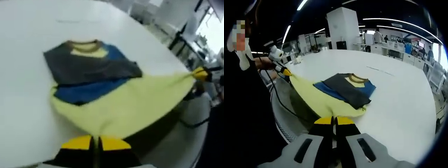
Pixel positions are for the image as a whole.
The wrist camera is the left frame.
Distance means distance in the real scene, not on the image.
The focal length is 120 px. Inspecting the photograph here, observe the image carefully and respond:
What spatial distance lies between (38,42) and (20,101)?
24.9cm

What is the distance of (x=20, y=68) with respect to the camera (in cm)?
28.3

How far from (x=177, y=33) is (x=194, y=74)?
2.742 feet

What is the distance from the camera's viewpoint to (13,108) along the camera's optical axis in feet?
0.691

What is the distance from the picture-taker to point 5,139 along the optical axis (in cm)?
16.3

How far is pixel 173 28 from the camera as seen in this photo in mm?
2010

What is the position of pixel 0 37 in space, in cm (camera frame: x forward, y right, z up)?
(31.6, -43.6, 19.3)

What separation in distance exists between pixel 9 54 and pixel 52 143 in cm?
31.7

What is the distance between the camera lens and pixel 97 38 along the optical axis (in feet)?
1.767

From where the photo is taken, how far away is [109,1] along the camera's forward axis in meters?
2.115

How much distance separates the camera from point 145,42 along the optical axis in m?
0.738

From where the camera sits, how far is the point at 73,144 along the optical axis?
0.091 meters

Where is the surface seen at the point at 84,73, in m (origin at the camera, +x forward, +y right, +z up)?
(0.356, -0.081, 0.030)

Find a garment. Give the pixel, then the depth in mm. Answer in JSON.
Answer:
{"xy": [95, 73], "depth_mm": 373}

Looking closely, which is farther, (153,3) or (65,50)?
(153,3)

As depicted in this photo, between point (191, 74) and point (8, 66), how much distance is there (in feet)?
1.822

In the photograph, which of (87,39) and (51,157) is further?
(87,39)

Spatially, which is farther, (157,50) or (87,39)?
(157,50)
